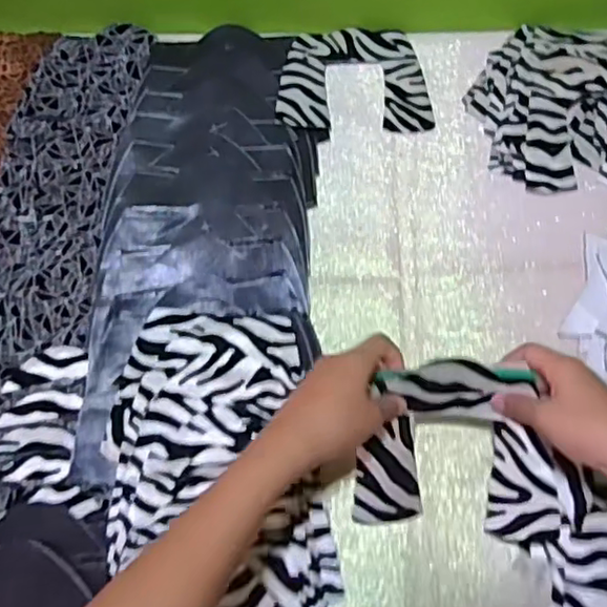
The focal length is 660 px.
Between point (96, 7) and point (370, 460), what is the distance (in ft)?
1.740

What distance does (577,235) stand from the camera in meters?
0.576

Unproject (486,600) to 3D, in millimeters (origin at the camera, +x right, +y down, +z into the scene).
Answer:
(139, 217, 507)

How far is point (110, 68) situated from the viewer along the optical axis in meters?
0.676

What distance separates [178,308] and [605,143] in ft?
1.393

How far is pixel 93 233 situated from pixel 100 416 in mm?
166

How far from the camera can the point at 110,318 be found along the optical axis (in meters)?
0.569

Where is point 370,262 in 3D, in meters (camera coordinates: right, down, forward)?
(0.063, -0.040, 0.596)

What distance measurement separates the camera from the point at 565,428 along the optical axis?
42.8cm

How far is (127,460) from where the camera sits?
1.764 ft

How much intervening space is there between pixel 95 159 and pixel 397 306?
317 millimetres

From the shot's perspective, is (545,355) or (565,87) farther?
(565,87)

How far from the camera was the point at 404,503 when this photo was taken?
519mm

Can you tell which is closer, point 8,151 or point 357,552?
point 357,552

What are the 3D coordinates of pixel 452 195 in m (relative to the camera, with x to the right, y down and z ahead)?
(0.143, -0.105, 0.610)

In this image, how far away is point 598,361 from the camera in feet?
1.774

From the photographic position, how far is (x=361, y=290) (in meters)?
0.589

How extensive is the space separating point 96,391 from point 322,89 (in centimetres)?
35.2

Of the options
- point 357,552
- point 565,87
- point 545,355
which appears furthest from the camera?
point 565,87

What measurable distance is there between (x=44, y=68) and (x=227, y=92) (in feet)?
0.650

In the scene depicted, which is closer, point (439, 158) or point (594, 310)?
point (594, 310)

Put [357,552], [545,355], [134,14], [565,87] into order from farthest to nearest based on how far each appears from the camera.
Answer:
[134,14]
[565,87]
[357,552]
[545,355]

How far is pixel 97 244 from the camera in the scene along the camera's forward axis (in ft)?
1.983
